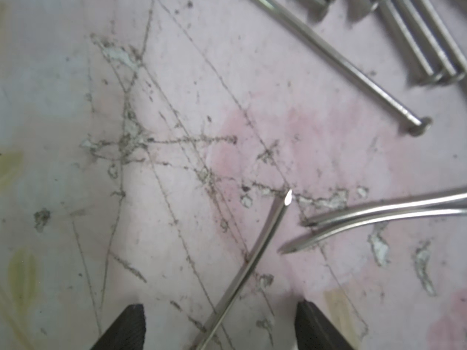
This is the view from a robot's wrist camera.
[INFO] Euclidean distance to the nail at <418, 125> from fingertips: 0.094 metres.
